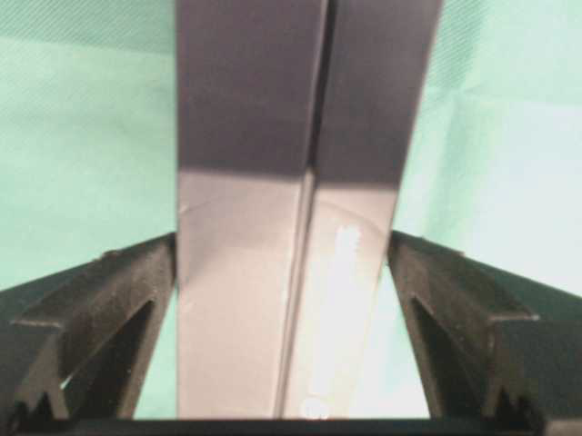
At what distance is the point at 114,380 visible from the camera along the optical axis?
0.121 m

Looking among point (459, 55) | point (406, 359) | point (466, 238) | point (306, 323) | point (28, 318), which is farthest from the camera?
point (406, 359)

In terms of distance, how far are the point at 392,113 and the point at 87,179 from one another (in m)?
0.159

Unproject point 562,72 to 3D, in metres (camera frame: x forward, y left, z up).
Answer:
(0.211, -0.098, 0.055)

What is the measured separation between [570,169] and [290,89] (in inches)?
6.06

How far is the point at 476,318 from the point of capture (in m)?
0.102

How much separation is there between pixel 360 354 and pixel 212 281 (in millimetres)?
46

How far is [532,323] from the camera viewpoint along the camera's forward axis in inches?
3.56

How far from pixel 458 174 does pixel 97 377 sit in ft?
0.536

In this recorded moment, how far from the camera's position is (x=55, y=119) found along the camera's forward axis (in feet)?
0.757

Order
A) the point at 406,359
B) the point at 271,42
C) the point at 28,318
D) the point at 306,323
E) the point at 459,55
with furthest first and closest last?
1. the point at 406,359
2. the point at 459,55
3. the point at 306,323
4. the point at 271,42
5. the point at 28,318

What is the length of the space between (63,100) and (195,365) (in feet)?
0.407

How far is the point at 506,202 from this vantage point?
0.786ft

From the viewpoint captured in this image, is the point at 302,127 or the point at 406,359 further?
the point at 406,359

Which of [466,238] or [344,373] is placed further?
[466,238]

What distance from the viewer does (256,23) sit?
0.381 feet

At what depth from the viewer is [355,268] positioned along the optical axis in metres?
0.146

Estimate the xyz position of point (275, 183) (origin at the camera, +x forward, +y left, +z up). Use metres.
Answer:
(0.134, 0.003, 0.010)

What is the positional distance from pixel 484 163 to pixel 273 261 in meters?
0.123

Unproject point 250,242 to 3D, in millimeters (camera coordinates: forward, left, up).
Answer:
(141, 9, -4)

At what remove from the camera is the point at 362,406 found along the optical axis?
0.307 meters

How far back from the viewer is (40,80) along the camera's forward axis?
0.222 meters

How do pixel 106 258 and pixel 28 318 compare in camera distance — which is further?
pixel 106 258
